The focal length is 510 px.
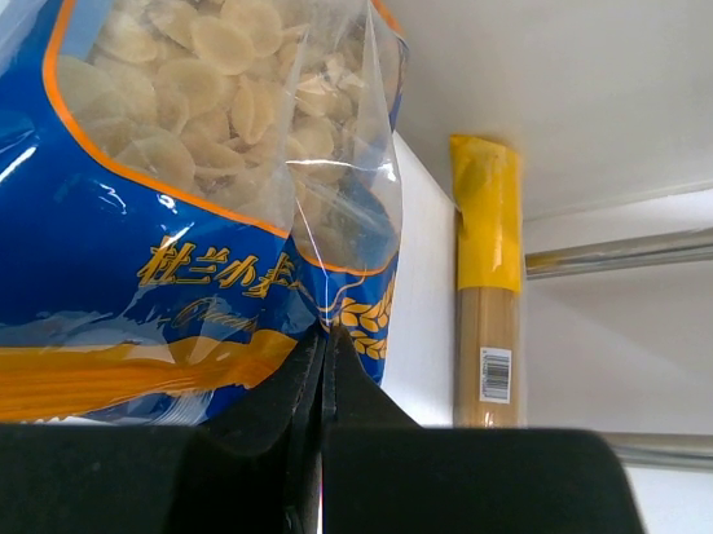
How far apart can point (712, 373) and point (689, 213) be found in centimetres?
14.6

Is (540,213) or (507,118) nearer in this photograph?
(507,118)

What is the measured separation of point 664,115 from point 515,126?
108mm

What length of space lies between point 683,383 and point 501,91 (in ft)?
0.89

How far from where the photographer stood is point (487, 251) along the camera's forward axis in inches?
15.63

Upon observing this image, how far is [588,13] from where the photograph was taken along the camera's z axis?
0.31 metres

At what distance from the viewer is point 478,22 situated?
32.6 centimetres

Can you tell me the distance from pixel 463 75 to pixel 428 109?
0.04 meters

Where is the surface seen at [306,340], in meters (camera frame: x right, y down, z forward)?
(-0.013, 0.019, 0.129)

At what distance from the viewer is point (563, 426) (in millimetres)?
437

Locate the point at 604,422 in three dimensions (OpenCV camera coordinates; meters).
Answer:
(0.207, 0.130, 0.422)

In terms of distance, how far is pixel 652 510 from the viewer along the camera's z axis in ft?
1.26

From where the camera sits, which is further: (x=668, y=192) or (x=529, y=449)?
(x=668, y=192)

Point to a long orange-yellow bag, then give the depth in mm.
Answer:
(487, 303), 383 mm

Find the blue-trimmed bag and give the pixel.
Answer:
[181, 199]

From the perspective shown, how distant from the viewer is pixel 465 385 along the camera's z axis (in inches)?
14.45

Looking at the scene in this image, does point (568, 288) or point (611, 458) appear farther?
point (568, 288)

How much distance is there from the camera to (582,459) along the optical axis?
33mm

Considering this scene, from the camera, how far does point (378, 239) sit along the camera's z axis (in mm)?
148
